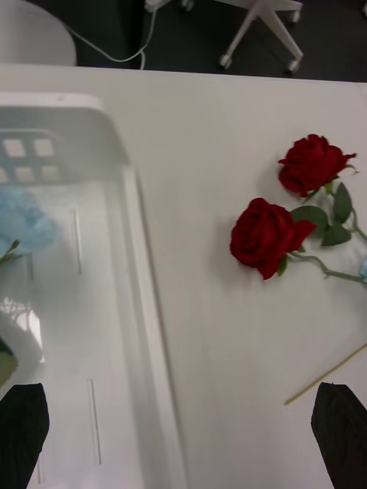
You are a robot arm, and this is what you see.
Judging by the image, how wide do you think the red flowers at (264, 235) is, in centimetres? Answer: approx. 6.9 cm
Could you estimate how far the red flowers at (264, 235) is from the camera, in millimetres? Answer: approx. 320 mm
